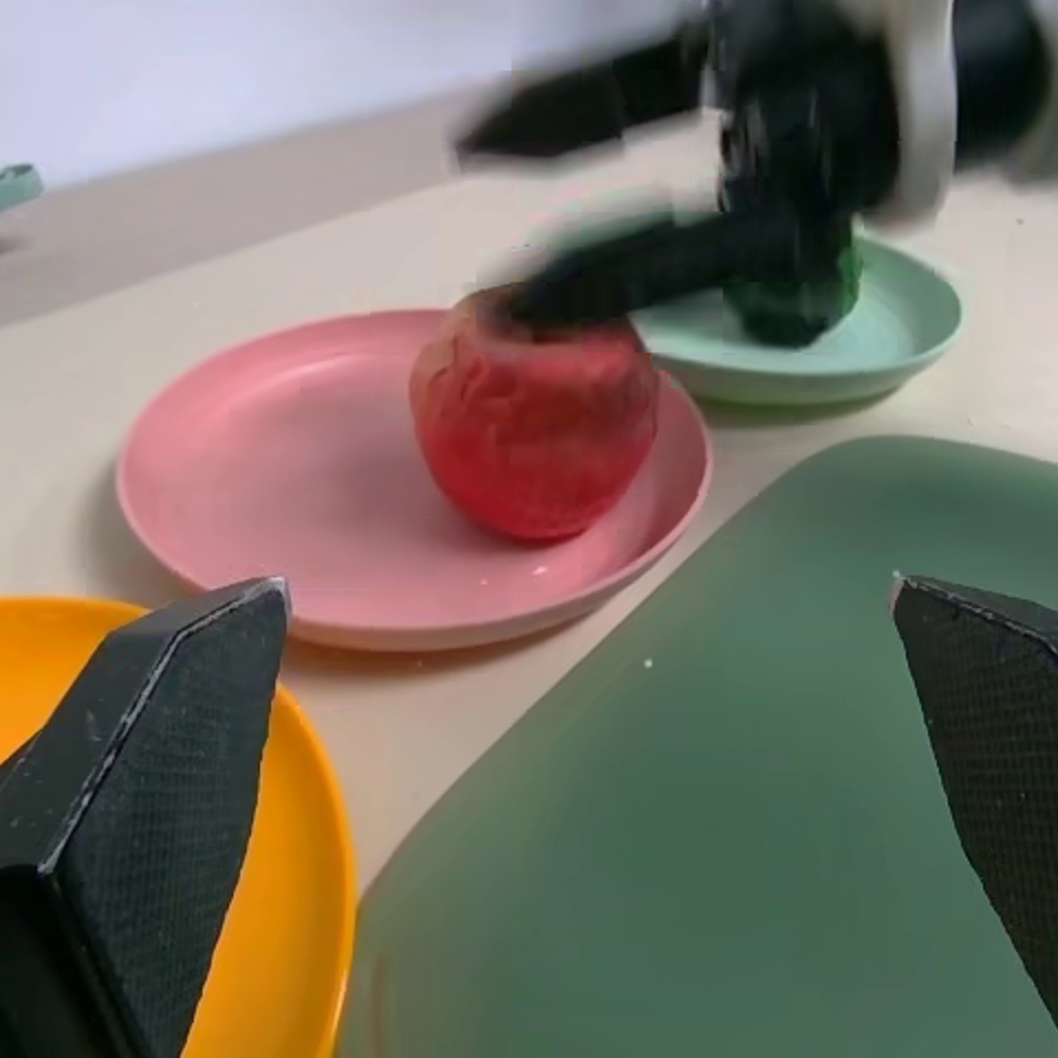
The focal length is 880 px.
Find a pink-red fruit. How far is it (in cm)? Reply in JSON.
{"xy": [534, 419], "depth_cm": 23.6}
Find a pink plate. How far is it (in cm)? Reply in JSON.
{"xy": [267, 474], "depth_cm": 30.2}
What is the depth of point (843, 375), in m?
0.34
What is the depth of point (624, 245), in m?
0.20
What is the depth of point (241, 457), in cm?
30.9
